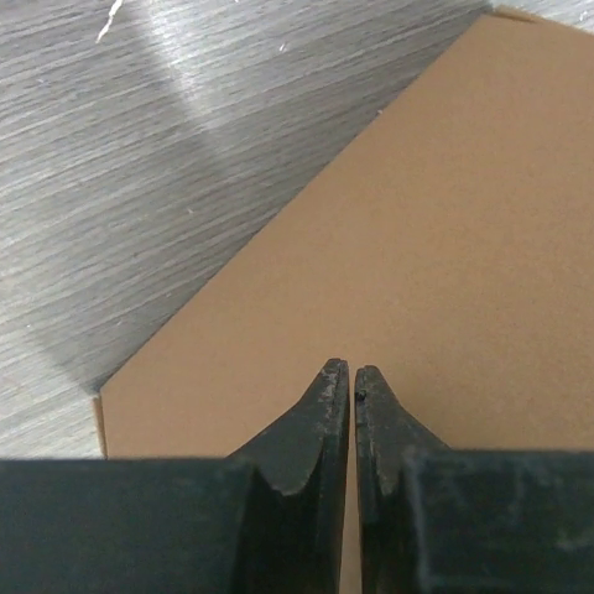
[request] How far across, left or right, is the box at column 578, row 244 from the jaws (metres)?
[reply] 0.065 m to the right
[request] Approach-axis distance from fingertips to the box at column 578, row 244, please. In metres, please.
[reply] around 0.027 m
